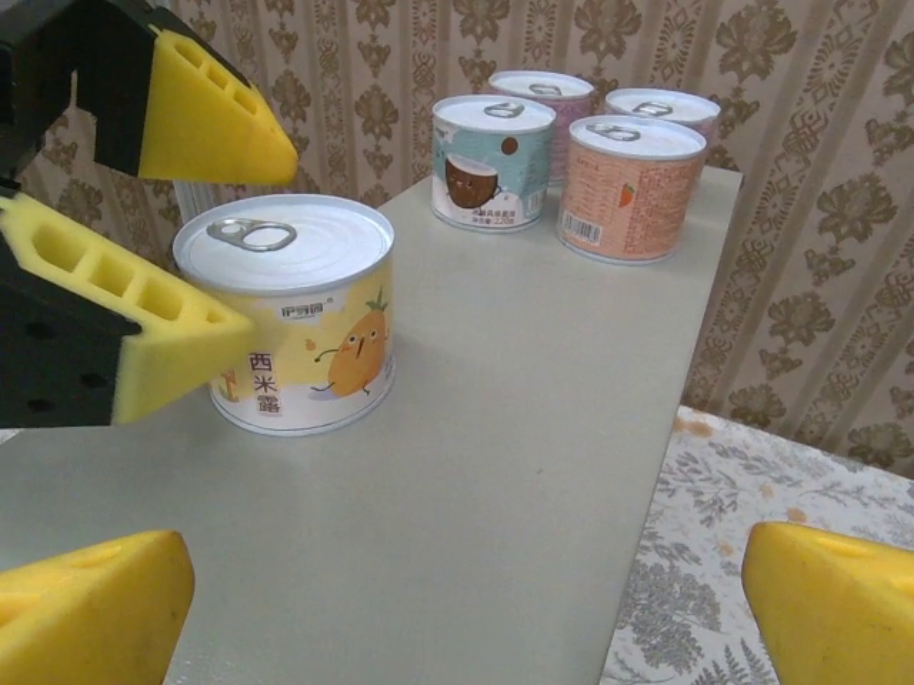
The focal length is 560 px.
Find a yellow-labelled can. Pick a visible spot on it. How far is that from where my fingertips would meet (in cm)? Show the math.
Where the fingertips would meet: at (468, 554), depth ≈ 9.3 cm
Yellow-labelled can: at (302, 350), depth ≈ 18.4 cm
Ahead = object depth - fingertip depth = 18.4 - 9.3 = 9.1 cm
Right of the fingertips ≈ -5.4 cm
Down from the fingertips ≈ -3.3 cm
Straight-line distance = sqrt(ahead^2 + right^2 + down^2) = sqrt(9.1^2 + (-5.4)^2 + (-3.3)^2) = 11.1 cm
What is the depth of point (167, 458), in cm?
19.2
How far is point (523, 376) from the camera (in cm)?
23.7
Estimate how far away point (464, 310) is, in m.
0.274
